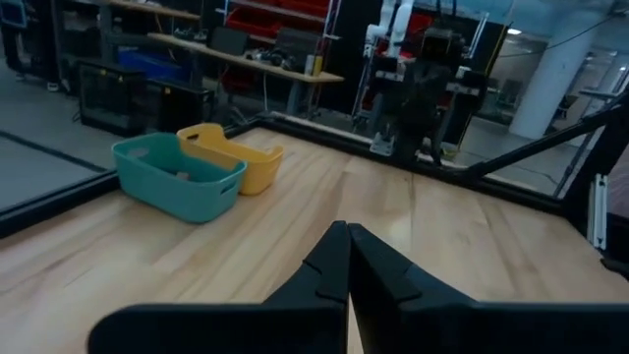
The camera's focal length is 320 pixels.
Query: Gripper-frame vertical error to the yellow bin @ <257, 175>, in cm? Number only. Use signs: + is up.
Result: -9.5
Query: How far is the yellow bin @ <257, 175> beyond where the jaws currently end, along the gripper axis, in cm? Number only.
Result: 34.1
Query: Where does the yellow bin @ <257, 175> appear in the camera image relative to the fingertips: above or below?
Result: above
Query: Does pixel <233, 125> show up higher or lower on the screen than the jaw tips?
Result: higher
